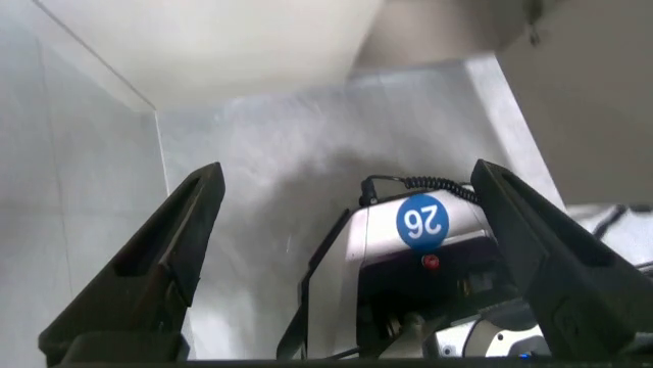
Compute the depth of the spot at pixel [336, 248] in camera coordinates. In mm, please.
562

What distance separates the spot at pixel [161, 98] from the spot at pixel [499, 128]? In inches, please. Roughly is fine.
32

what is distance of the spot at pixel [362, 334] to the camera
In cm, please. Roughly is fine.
56

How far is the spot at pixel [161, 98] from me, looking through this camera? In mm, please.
612

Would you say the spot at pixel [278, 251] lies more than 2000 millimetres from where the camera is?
no

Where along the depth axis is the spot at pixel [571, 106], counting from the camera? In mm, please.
722

